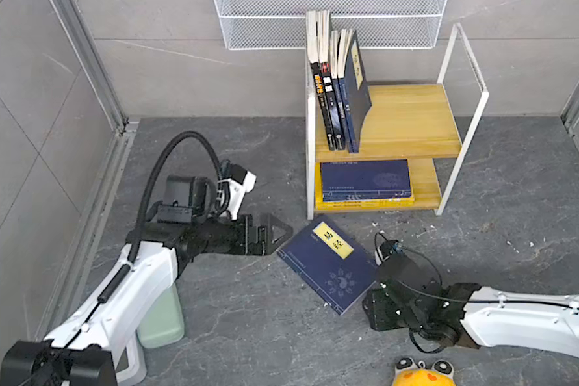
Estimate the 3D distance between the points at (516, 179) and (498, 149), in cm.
9.6
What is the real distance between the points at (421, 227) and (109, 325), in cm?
70.1
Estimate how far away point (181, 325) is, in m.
0.867
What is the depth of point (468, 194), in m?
1.092
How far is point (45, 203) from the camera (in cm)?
86.1
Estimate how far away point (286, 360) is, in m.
0.848
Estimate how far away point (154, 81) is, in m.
1.184
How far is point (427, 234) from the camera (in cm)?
101.9
